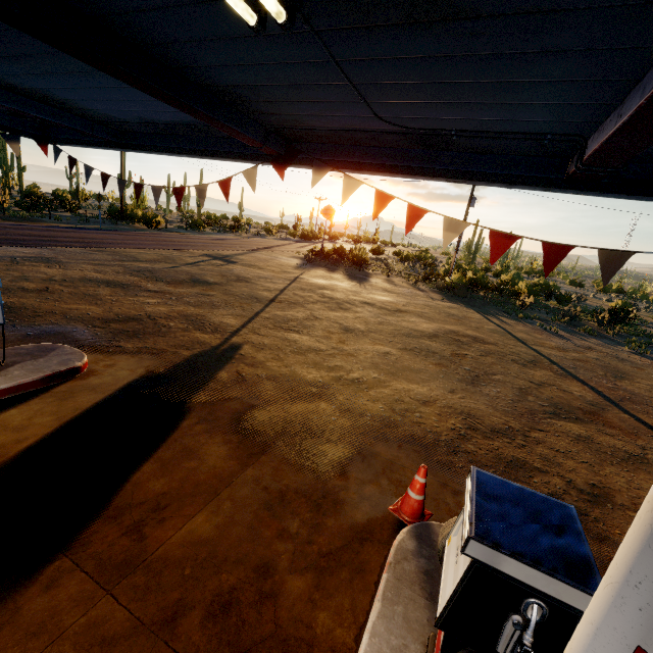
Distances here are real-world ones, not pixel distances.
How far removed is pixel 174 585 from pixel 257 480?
4.59 ft

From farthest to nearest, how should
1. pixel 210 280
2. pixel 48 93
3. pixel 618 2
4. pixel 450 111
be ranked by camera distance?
pixel 210 280 > pixel 48 93 > pixel 450 111 > pixel 618 2

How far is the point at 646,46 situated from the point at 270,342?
822 centimetres

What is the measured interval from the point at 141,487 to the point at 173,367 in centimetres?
330

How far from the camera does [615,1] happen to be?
1.40 metres

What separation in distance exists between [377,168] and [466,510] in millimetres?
3769

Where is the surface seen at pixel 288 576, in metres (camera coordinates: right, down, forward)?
(-0.36, 2.38, 3.11)

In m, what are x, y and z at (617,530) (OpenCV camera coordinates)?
(3.95, 2.76, 4.43)

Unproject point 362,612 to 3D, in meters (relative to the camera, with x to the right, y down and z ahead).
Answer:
(0.32, 2.56, 2.92)

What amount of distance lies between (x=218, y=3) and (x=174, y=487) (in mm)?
4431

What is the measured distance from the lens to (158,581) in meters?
2.97

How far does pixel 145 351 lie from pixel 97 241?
1462cm

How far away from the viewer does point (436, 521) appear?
4.04 meters

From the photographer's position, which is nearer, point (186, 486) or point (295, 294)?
point (186, 486)

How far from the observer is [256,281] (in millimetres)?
16047

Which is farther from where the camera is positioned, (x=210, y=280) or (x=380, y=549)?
(x=210, y=280)

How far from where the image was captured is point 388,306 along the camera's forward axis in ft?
51.7

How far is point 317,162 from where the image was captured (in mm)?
4414

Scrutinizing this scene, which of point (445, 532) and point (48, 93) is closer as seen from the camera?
point (445, 532)

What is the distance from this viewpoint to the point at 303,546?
3.43 meters

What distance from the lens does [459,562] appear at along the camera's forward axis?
2.05 metres

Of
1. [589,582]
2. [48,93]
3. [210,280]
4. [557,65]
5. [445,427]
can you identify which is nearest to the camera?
[589,582]

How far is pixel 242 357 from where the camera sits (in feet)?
25.5
